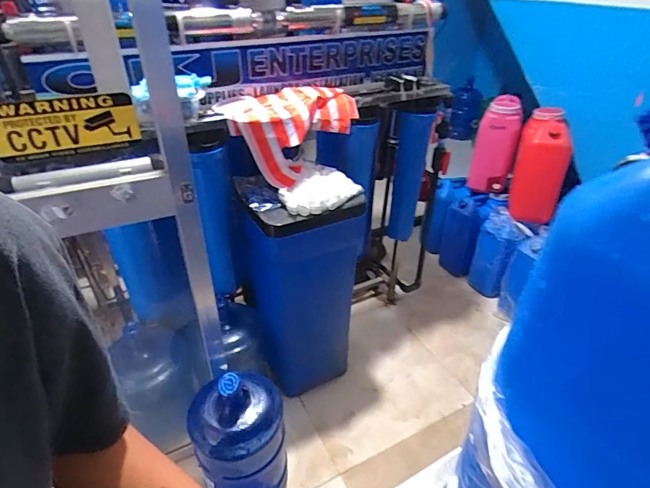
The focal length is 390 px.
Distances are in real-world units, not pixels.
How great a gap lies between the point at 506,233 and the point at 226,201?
1215mm

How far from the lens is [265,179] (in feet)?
3.633

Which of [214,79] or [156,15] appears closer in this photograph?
[156,15]

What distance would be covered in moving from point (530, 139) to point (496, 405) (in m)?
1.643

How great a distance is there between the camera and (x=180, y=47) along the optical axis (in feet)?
3.061

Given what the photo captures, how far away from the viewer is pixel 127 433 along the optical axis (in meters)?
0.358

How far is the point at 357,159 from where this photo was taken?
1.353 meters

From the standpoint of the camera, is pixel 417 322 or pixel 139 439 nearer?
pixel 139 439

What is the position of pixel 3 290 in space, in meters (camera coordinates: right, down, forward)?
(-0.137, 0.020, 0.165)

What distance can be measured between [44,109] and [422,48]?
1.066 metres

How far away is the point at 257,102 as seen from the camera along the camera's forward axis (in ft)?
3.425

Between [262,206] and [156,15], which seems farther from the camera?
[262,206]

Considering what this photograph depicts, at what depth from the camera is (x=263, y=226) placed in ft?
3.543

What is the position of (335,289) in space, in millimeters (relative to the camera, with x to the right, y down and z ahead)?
(35, 156, 1357)

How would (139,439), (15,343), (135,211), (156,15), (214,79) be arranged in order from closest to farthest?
(15,343)
(139,439)
(156,15)
(135,211)
(214,79)

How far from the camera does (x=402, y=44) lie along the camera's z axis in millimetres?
1229

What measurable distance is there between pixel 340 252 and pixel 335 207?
17.3 centimetres

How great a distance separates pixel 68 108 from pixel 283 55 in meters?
0.616

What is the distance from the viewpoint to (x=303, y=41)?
107.8 cm

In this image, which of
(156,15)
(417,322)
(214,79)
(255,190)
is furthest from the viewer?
(417,322)

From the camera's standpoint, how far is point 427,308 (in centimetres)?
183.5

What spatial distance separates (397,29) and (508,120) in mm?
724

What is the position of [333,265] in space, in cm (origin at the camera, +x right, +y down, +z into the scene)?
(2.7, 7.1, 126.8)
